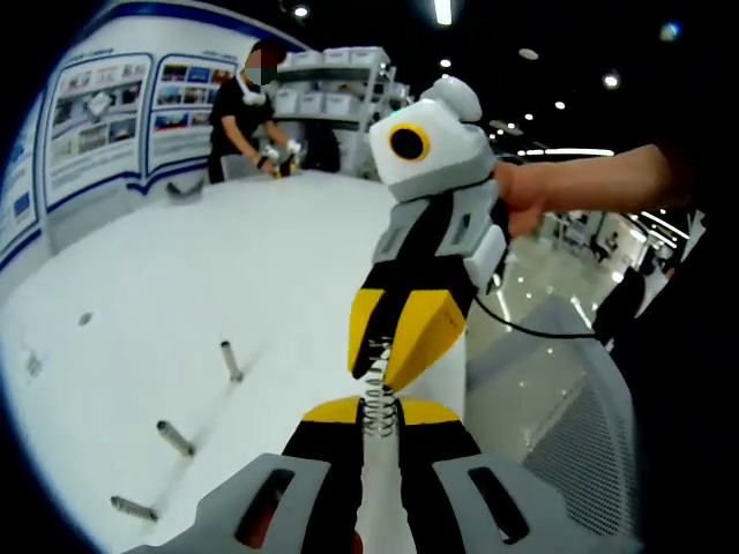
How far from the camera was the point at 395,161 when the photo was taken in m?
0.148

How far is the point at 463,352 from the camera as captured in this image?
13.48 inches

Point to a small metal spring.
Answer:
(374, 398)

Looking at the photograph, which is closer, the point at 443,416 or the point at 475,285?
the point at 443,416

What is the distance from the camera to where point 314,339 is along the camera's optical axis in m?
0.317

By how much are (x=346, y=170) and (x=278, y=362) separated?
220.3cm

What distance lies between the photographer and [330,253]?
0.540m

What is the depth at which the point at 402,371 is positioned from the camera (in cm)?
10.1

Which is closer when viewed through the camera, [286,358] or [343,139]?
[286,358]

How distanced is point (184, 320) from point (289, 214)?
52.2 centimetres

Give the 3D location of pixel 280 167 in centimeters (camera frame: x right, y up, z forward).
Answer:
(-55.8, 68.7, 127.8)

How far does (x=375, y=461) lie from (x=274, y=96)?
3.009 meters

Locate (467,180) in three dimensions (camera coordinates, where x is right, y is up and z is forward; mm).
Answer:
(59, 65, 138)

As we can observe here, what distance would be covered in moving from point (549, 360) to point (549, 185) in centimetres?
19.5

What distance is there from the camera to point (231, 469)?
148mm

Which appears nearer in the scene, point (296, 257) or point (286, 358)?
point (286, 358)

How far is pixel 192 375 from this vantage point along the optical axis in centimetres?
21.7

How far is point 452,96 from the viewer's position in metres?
0.122
